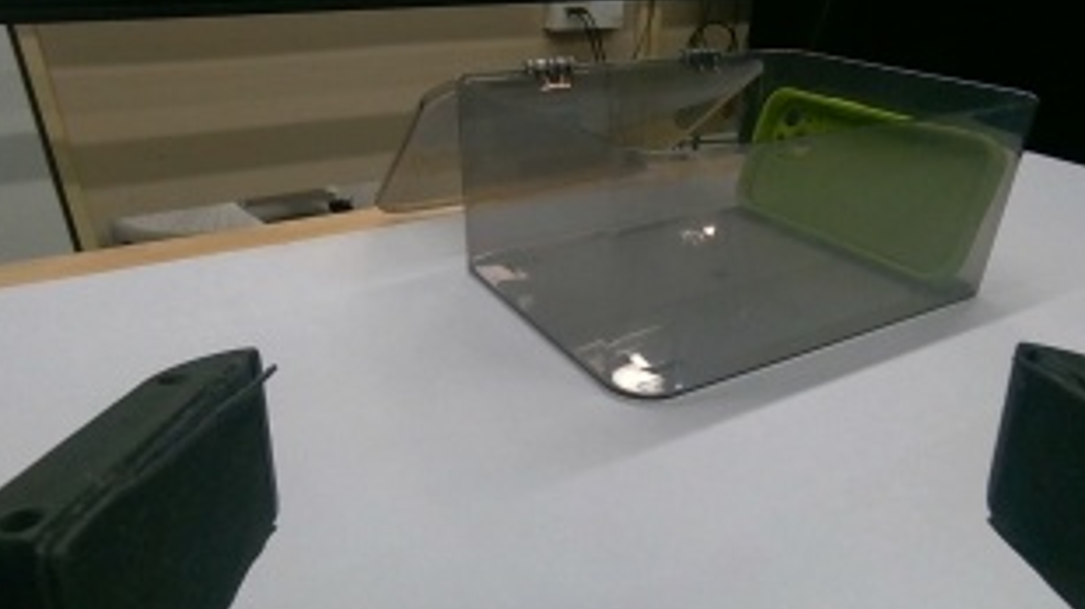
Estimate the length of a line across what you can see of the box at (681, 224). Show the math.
Physical size ~ 25.6 cm
Edge pixels: (466, 235), (1001, 210)
Apparent size = sqrt((1001 - 466)**2 + (235 - 210)**2) = 536 px
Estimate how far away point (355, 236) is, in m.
0.446
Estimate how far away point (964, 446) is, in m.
0.272
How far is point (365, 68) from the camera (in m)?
1.404
